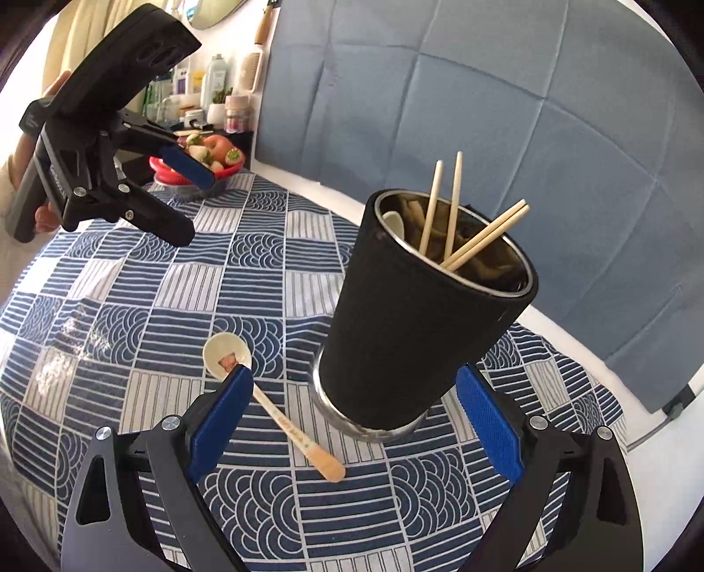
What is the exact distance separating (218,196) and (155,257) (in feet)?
0.587

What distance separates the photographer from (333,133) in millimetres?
454

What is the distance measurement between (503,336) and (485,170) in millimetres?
241

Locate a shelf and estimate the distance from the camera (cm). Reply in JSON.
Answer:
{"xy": [211, 96], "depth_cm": 52.8}

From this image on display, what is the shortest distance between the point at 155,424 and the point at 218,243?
0.794 ft

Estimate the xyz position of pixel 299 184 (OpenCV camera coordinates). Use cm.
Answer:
(-10.4, -22.3, 52.0)

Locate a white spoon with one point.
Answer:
[392,222]

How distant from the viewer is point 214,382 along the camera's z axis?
19.9 centimetres

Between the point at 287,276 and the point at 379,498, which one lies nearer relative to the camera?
the point at 379,498

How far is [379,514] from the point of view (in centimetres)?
15.0

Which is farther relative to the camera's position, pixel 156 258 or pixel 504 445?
pixel 156 258

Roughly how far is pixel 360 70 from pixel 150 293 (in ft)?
1.552

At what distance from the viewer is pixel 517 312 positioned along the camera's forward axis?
109 millimetres

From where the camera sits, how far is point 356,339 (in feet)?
0.502

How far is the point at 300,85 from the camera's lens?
17.15 inches

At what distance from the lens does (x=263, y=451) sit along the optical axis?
0.170 m

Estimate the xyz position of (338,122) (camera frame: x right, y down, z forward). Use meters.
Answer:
(-0.024, -0.321, 0.437)

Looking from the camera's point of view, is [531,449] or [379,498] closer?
[531,449]

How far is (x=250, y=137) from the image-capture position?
575 mm

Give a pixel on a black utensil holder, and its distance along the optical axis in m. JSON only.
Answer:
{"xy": [418, 317], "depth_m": 0.116}
